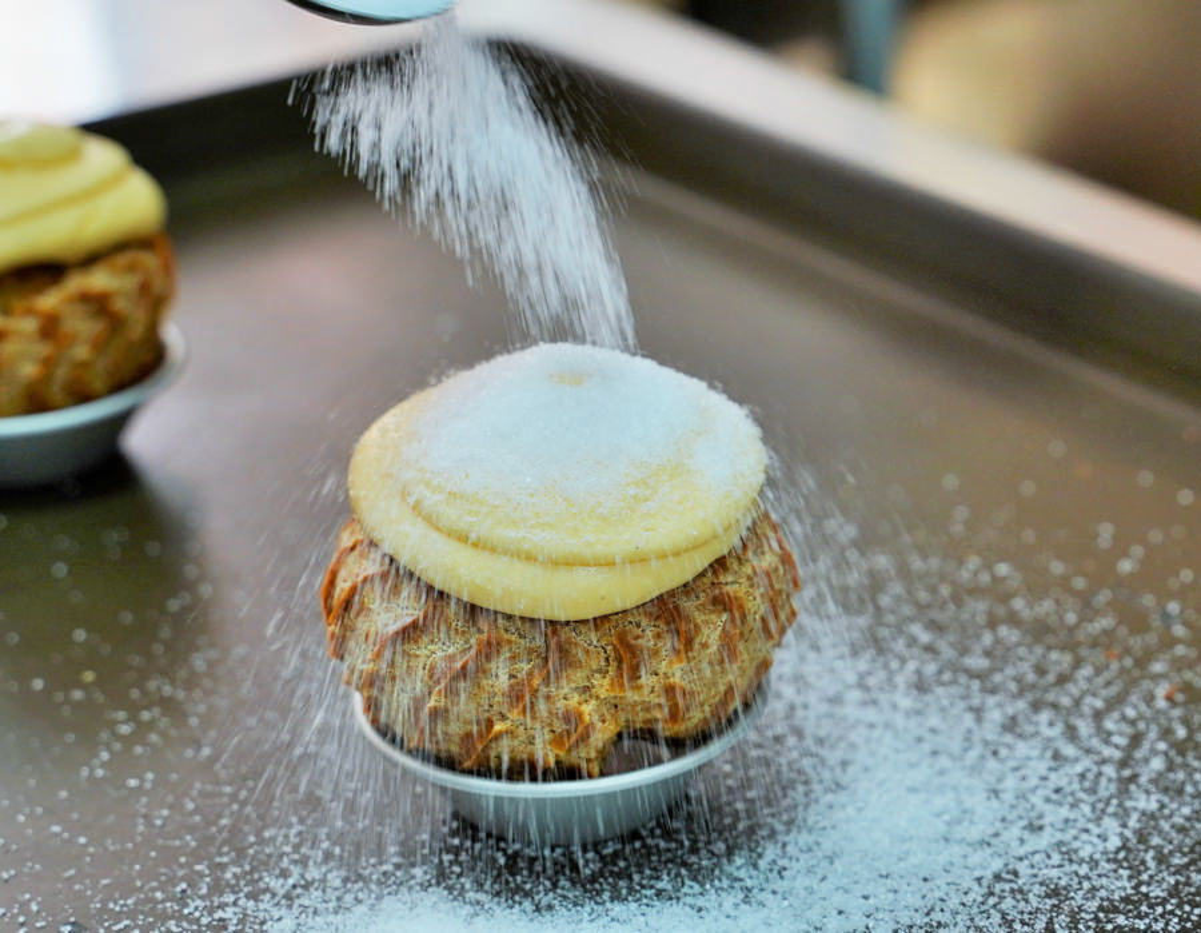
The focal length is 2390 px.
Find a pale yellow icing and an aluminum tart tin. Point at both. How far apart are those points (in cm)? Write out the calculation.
Pale yellow icing: at (566, 481), depth ≈ 39.9 cm
Aluminum tart tin: at (567, 797), depth ≈ 40.9 cm
Offset in the image plane ≈ 5.4 cm
Depth offset = 40.9 - 39.9 = 1.0 cm
Total distance = √(offset in the image plane² + depth offset²) = √(5.4² + 1.0²) = 5.5 cm
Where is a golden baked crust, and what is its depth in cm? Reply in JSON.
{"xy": [554, 666], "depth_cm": 40.0}
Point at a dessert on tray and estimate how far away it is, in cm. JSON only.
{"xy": [558, 565], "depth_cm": 39.4}
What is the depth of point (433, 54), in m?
0.44
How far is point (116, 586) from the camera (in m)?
0.52
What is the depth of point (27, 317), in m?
0.52
